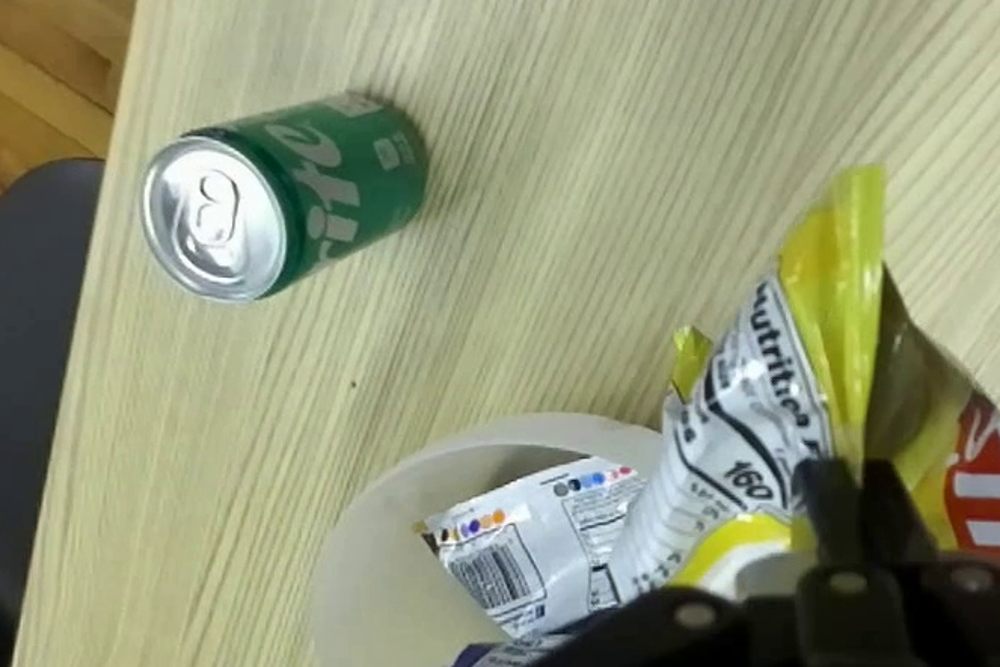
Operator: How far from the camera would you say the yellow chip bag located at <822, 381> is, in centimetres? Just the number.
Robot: 16.6
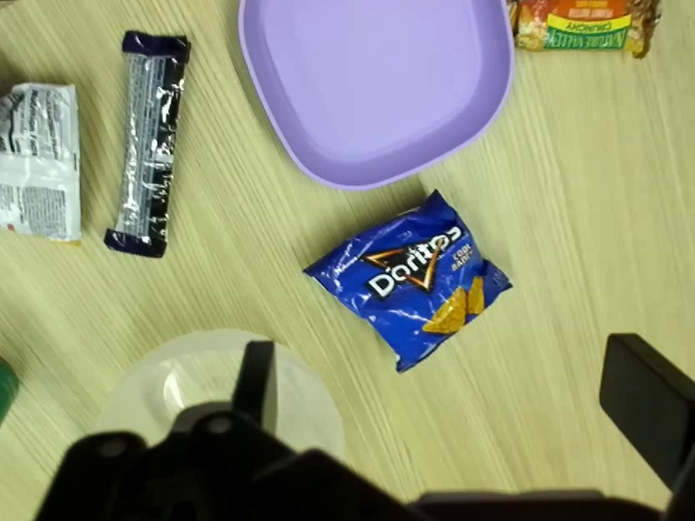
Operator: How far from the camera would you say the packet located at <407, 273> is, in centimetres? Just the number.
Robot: 48.3
